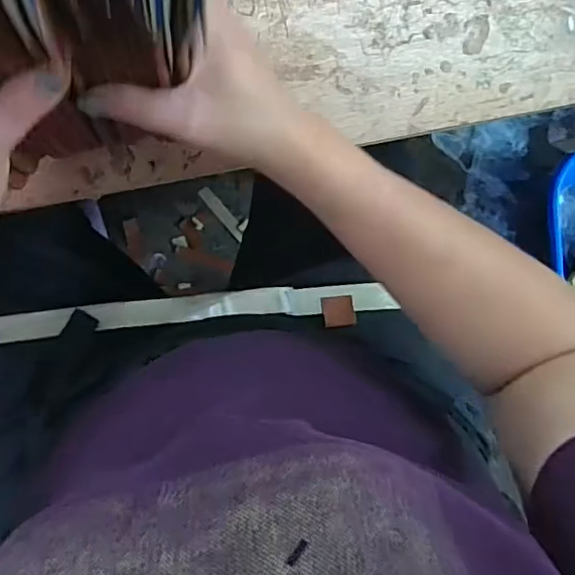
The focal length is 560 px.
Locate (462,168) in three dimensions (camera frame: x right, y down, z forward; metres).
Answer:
(0.347, -0.245, 1.106)

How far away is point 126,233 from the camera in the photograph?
1.044m

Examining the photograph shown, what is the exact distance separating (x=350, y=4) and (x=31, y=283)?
40.7 centimetres

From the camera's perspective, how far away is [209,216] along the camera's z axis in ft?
3.476

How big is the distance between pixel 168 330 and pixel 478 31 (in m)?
0.350

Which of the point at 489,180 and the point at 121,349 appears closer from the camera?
the point at 121,349

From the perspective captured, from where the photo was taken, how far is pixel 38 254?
22.03 inches

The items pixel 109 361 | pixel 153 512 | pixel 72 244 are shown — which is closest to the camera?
pixel 153 512

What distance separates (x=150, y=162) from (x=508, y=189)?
2.944ft

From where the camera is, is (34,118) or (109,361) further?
(109,361)

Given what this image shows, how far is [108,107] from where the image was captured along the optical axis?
0.909 ft

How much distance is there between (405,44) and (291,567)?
1.067ft

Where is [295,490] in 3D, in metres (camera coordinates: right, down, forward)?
(0.002, 0.075, 0.242)

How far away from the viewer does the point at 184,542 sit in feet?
0.777

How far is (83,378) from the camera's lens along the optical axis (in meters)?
0.495

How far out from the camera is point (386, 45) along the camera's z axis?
0.381 m

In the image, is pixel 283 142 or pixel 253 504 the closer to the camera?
pixel 253 504

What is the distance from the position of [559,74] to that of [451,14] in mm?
89

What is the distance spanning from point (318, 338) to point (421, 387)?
0.287ft

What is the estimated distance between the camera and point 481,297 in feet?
1.117

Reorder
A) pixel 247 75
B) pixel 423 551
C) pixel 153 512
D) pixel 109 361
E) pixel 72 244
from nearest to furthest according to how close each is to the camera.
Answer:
pixel 423 551 < pixel 153 512 < pixel 247 75 < pixel 109 361 < pixel 72 244

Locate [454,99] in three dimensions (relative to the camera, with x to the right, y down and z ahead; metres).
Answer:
(0.120, -0.137, 0.388)

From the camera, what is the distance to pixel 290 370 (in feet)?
1.341
